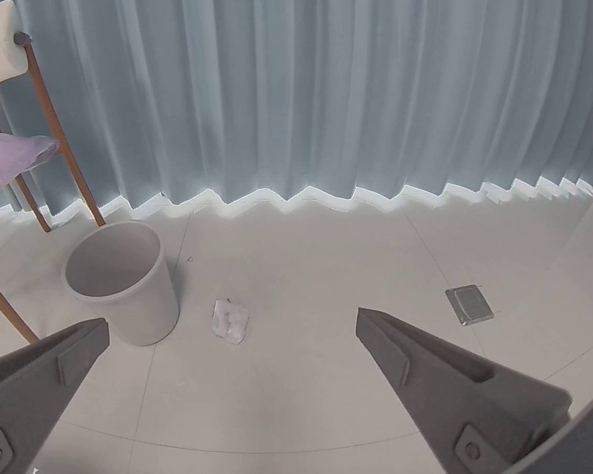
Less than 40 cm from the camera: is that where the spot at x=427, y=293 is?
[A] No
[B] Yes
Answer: [A]
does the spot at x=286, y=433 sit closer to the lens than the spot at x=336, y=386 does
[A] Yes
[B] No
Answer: [A]
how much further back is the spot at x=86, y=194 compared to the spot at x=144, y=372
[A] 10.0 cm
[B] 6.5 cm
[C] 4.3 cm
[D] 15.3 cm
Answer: [D]
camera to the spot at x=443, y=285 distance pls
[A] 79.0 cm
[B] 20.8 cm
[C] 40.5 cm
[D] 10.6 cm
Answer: [A]
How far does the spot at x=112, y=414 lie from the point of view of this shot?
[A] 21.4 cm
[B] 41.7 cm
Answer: [B]
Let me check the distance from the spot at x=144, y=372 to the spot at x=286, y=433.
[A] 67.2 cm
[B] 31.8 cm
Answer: [B]
